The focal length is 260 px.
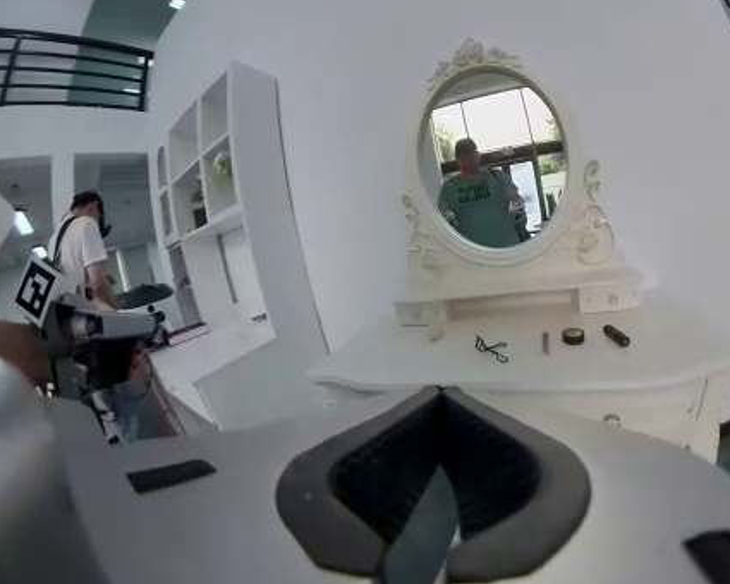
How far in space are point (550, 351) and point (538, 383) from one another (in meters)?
0.112

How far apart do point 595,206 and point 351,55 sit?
1.041 m

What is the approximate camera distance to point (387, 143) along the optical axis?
0.814m

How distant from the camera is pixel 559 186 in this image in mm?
566

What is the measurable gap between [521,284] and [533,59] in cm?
69.2

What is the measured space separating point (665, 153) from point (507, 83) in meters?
0.528

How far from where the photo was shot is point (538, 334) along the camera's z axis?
52.1cm

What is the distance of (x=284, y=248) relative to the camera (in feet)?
3.721

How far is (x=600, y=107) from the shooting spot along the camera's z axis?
410 mm

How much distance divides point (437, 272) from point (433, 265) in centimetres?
2.7

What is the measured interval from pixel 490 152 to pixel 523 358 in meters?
0.612

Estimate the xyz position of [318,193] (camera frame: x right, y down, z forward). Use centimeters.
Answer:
(-20.6, -40.7, 106.0)

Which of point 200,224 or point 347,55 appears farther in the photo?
point 200,224

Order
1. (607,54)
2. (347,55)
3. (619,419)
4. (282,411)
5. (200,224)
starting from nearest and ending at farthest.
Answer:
(619,419)
(607,54)
(347,55)
(282,411)
(200,224)

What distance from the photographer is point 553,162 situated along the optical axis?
55.4cm

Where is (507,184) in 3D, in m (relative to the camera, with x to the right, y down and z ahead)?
(0.420, -0.326, 0.654)

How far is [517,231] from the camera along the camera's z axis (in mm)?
673

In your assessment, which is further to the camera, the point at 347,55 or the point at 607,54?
the point at 347,55

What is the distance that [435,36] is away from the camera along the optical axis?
1.970ft

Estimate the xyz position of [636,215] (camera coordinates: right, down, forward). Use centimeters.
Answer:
(73.5, -20.1, 44.1)

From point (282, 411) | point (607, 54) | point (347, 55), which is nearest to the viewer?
point (607, 54)

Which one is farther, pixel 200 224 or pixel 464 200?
pixel 200 224

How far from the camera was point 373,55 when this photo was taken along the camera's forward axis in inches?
29.29
